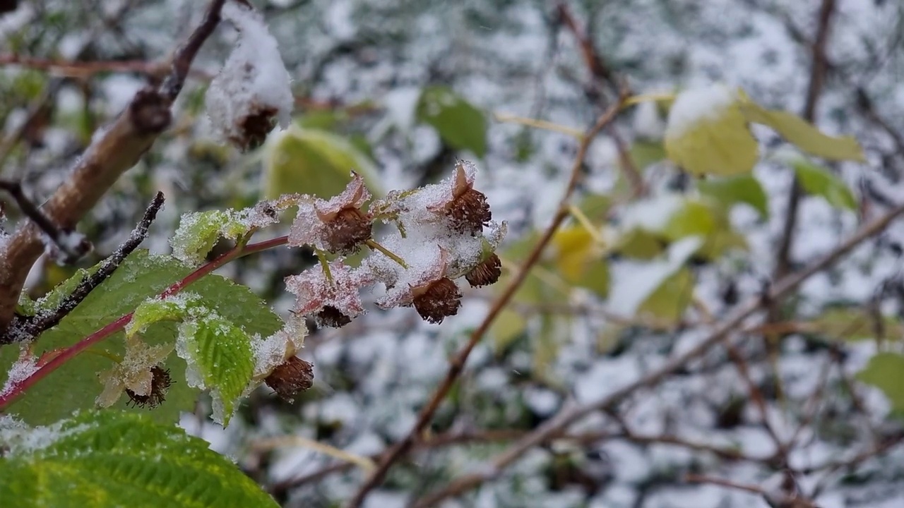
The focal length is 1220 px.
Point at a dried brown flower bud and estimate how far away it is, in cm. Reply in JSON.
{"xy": [467, 204], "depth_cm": 21.8}
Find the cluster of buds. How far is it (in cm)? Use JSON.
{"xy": [401, 254], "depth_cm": 22.3}
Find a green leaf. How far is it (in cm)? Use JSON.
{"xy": [803, 132], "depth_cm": 34.9}
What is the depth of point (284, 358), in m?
0.213
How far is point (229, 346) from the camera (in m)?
0.200
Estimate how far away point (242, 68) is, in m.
0.187
